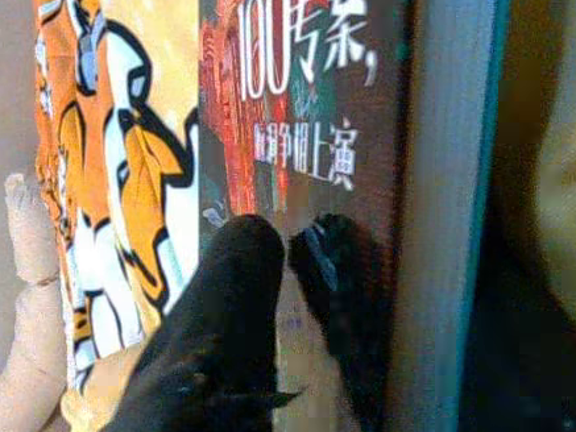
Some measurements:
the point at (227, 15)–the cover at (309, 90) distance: 7 centimeters.
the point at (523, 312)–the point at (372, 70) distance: 4 centimeters.
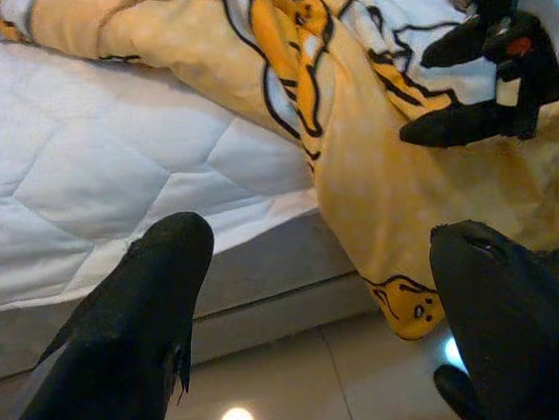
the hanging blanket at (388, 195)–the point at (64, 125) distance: 32 centimeters.
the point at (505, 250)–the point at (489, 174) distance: 34 centimeters.
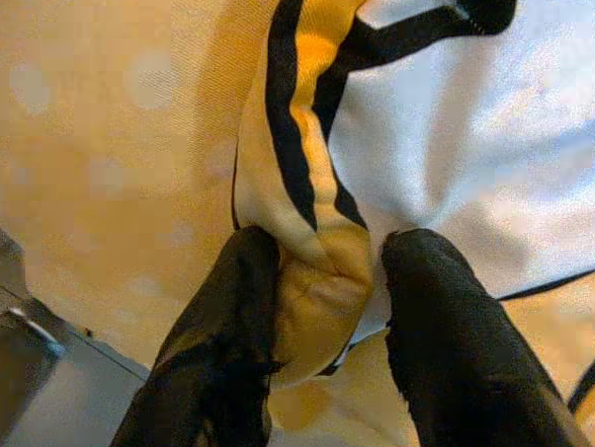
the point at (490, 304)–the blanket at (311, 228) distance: 4 centimeters.
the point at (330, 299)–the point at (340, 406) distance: 7 centimeters.
